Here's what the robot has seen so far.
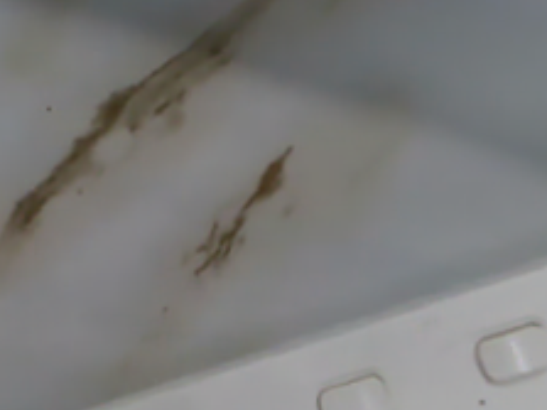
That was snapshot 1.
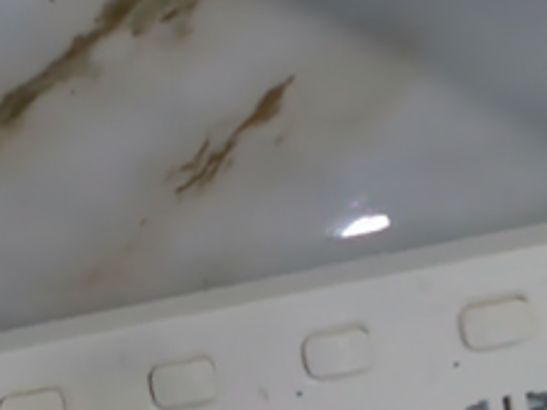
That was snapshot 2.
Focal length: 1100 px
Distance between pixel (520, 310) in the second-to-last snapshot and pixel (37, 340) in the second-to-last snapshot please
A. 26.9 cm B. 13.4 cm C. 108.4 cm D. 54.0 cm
B. 13.4 cm
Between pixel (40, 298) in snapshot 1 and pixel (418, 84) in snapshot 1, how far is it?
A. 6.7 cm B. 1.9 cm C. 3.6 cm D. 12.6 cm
D. 12.6 cm
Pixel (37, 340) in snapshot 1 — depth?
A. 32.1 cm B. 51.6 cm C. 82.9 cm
A. 32.1 cm
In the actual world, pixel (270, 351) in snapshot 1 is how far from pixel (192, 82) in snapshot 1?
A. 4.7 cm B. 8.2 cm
B. 8.2 cm
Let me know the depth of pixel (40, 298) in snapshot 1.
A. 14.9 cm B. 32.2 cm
B. 32.2 cm
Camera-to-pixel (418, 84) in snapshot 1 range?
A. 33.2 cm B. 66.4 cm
A. 33.2 cm
